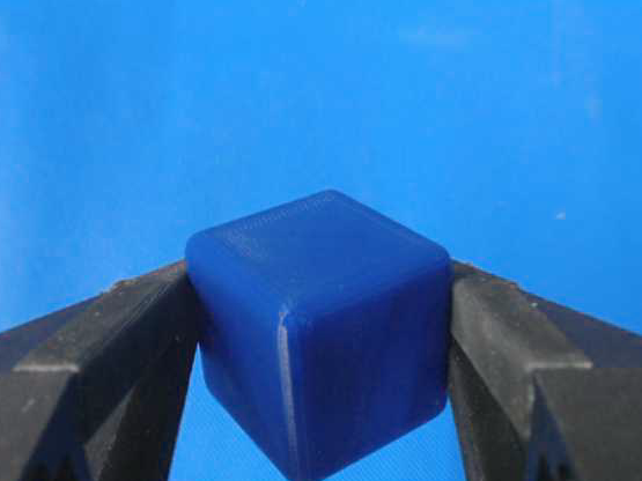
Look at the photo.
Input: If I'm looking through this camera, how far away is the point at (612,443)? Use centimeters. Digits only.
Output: 7.8
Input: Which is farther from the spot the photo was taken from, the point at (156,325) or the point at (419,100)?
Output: point at (419,100)
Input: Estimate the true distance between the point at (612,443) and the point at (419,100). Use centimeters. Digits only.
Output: 23.5
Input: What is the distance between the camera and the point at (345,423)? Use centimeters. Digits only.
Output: 11.4
